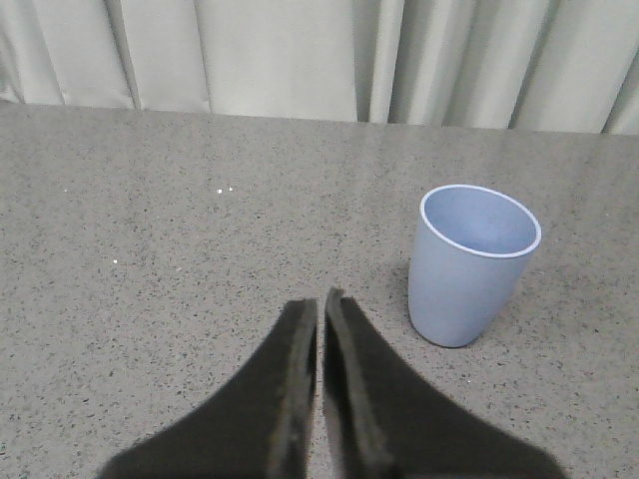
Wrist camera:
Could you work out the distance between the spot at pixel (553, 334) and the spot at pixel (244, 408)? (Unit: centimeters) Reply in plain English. Straight-line distance, the spot at pixel (553, 334) to the spot at pixel (244, 408): 37.8 centimeters.
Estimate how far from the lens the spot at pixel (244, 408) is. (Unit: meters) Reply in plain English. The depth of the spot at pixel (244, 408) is 0.071 meters.
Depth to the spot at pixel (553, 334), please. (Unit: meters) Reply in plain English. The estimated depth of the spot at pixel (553, 334) from the camera is 0.389 meters.
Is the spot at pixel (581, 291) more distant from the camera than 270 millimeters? Yes
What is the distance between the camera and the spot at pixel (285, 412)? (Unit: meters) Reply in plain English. The spot at pixel (285, 412) appears at a camera distance of 0.070 meters.
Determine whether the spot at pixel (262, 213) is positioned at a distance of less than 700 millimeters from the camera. Yes
